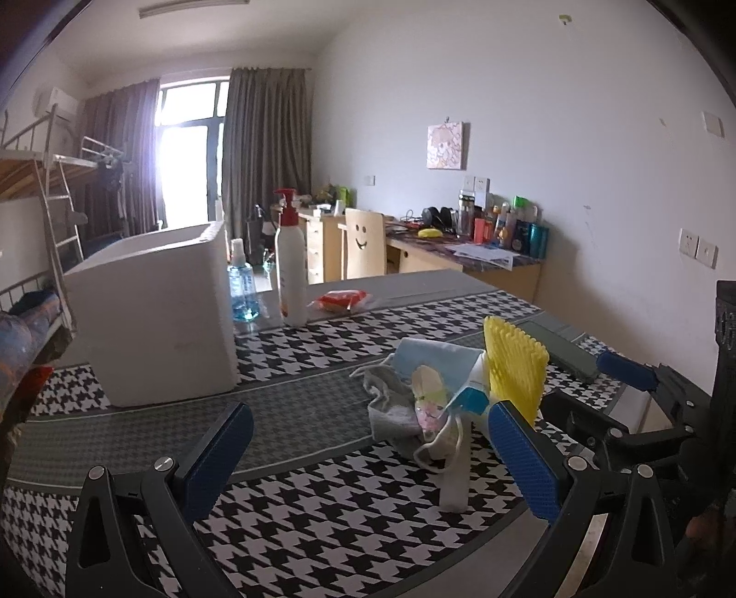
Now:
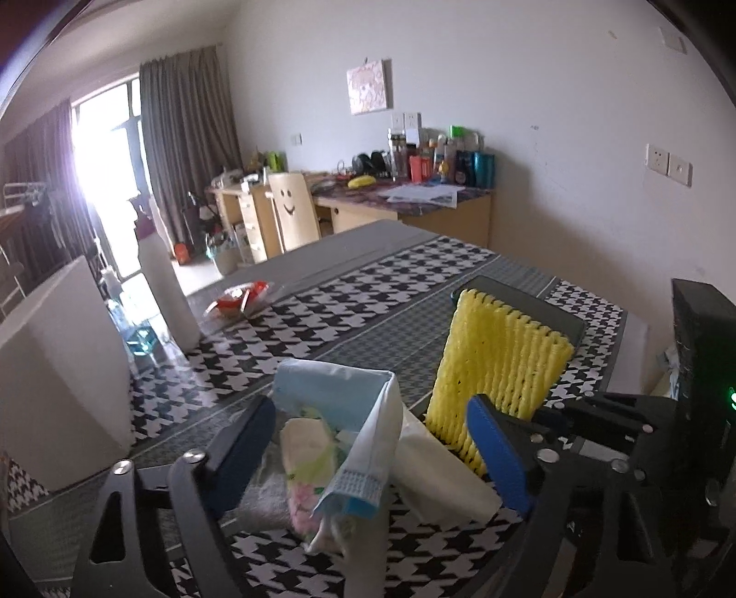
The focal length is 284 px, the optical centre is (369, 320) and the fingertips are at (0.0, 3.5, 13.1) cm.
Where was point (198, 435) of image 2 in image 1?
[313, 384]
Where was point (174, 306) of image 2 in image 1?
[299, 288]
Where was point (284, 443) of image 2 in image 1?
[416, 379]
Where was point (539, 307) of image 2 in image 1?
[571, 347]
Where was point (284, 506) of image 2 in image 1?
[411, 419]
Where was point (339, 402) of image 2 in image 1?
[445, 367]
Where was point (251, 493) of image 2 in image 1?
[380, 414]
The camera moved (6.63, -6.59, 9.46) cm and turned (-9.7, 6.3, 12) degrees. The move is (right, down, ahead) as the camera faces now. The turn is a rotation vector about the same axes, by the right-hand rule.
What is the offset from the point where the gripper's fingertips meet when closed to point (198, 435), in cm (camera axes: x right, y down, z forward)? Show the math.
Match in image 1: (313, 384)
Lens distortion: too large to triangulate
Estimated depth ≈ 19.8 cm
Right of the camera ≈ -14.8 cm
Down from the camera ≈ 10.0 cm
From the fingertips = (right, down, depth) - fingertips = (-14.8, 10.0, 19.8) - (0.0, 3.5, 13.1) = (-14.8, 6.5, 6.7) cm
Would the fingertips close on that exact spot? no
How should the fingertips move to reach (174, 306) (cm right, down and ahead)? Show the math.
Match in image 1: (299, 288)
Lens distortion: too large to triangulate
Estimated depth ≈ 26.1 cm
Right of the camera ≈ -21.7 cm
Down from the camera ≈ -1.6 cm
From the fingertips = (right, down, depth) - fingertips = (-21.7, -1.6, 26.1) - (0.0, 3.5, 13.1) = (-21.7, -5.1, 13.0) cm
Would the fingertips close on that exact spot? no
